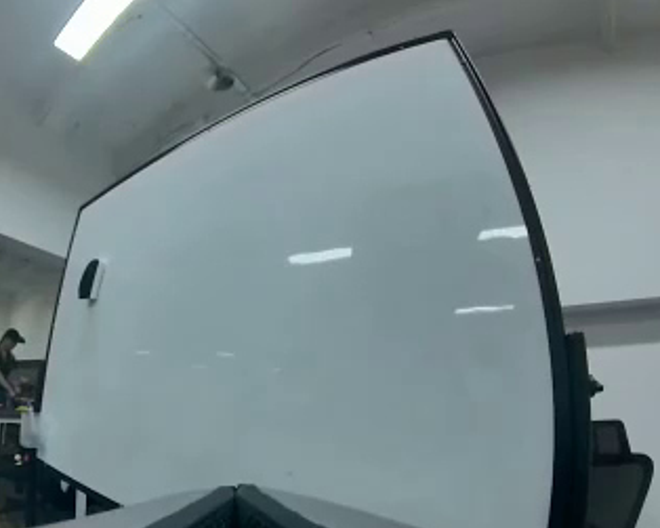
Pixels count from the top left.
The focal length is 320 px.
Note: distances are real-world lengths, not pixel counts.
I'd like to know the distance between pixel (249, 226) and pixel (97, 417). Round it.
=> 59 cm
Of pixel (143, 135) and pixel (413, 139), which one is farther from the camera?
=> pixel (143, 135)
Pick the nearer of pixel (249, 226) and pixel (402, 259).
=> pixel (402, 259)
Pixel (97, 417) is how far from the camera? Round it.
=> 56 cm
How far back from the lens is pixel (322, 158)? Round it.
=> 58 cm
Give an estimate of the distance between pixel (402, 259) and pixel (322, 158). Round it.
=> 25 cm
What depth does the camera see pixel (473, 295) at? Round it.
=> 41 cm
